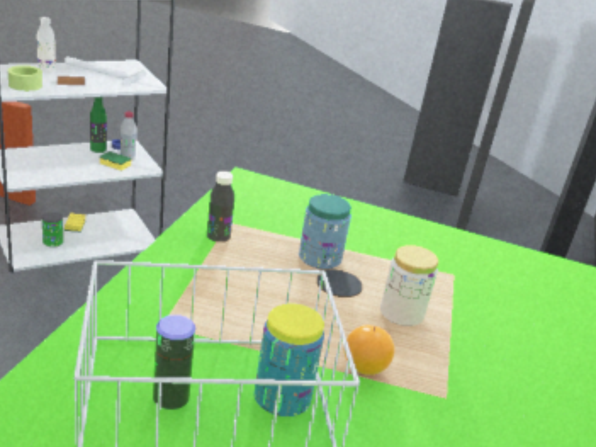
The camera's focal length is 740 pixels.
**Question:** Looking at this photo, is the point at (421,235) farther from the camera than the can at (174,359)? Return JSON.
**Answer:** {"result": true}

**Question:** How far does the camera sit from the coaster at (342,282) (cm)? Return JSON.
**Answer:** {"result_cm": 138.3}

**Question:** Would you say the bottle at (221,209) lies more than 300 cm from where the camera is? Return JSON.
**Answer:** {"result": false}

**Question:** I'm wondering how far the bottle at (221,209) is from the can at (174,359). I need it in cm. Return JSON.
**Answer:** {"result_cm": 48.6}

